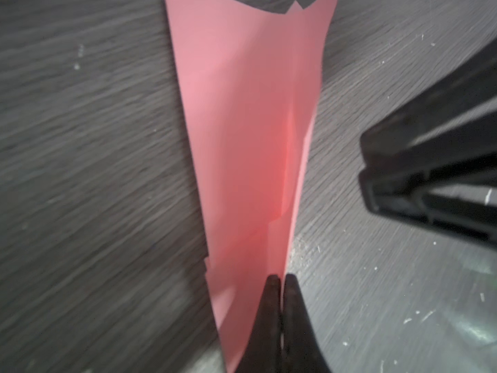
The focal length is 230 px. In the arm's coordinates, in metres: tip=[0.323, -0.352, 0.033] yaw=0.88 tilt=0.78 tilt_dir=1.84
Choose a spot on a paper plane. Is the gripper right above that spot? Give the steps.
Paper plane: pixel (244, 121)
Spot straight below the gripper: (258, 279)
Gap right in the picture: about -0.010 m
Gap up in the picture: about 0.070 m
Picture right, in the arm's axes = (cos(yaw), sin(yaw)) = (cos(0.88), sin(0.88)) = (0.637, 0.771)
Picture up, in the arm's axes = (-sin(yaw), cos(yaw)) = (-0.771, 0.637)
Move = gap right * picture right + gap up * picture up = -0.010 * (0.637, 0.771) + 0.070 * (-0.771, 0.637) = (-0.060, 0.037) m
New position = tip + move = (0.323, -0.352) + (-0.060, 0.037) = (0.263, -0.315) m
Length of the move = sqrt((-0.060)^2 + 0.037^2) = 0.070 m
Lined up (within 0.02 m)? 0.070 >= 0.02, so no
